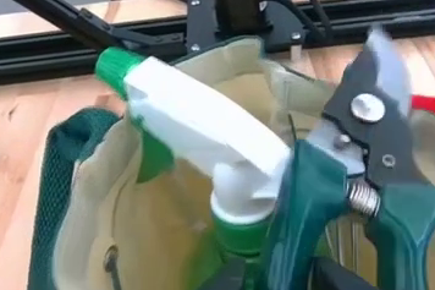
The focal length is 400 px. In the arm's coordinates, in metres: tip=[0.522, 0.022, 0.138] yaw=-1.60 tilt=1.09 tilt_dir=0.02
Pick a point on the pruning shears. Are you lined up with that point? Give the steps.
Pruning shears: pixel (362, 167)
Going straight down, the gripper lands at: (281, 272)
Error right in the picture ≈ 0.028 m
Error up in the picture ≈ 0.033 m
Picture right, in the arm's axes = (cos(yaw), sin(yaw)) = (cos(-1.60), sin(-1.60)) = (-0.029, -1.000)
Picture up, in the arm's axes = (-sin(yaw), cos(yaw)) = (1.000, -0.029)
Move = error right × picture right + error up × picture up = 0.028 × (-0.029, -1.000) + 0.033 × (1.000, -0.029) = (0.032, -0.029) m
New position = tip + move = (0.522, 0.022) + (0.032, -0.029) = (0.554, -0.007) m
Distance to move = √(0.032² + (-0.029)²) = 0.043 m
Lined up (within 0.02 m)? 0.043 ≥ 0.02, so no
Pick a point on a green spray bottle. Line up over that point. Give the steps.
Green spray bottle: pixel (220, 167)
Going straight down, the gripper lands at: (281, 272)
Error right in the picture ≈ -0.018 m
Error up in the picture ≈ 0.039 m
Picture right, in the arm's axes = (cos(yaw), sin(yaw)) = (cos(-1.60), sin(-1.60)) = (-0.029, -1.000)
Picture up, in the arm's axes = (-sin(yaw), cos(yaw)) = (1.000, -0.029)
Move = error right × picture right + error up × picture up = -0.018 × (-0.029, -1.000) + 0.039 × (1.000, -0.029) = (0.040, 0.017) m
New position = tip + move = (0.522, 0.022) + (0.040, 0.017) = (0.562, 0.039) m
Distance to move = √(0.040² + 0.017²) = 0.043 m
Lined up before the move (within 0.02 m)? 0.043 ≥ 0.02, so no
